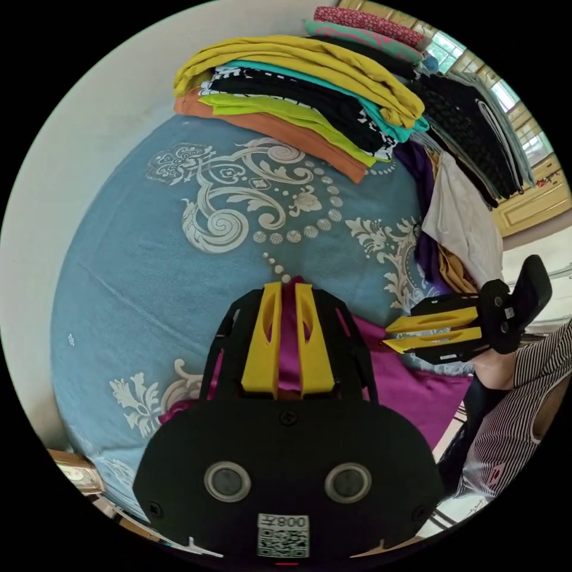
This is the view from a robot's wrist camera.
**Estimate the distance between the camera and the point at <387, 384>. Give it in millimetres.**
Approx. 210 mm.

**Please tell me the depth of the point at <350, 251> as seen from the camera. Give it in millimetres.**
Approx. 233 mm.

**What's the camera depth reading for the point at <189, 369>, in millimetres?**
Approx. 188 mm.

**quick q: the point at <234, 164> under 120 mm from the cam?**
No.

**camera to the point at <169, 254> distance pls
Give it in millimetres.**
Approx. 197 mm.

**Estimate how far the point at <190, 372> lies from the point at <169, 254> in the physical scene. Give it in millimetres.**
Approx. 165 mm.

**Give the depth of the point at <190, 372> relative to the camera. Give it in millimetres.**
Approx. 188 mm.

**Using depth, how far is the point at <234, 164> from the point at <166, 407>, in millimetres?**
Approx. 402 mm.

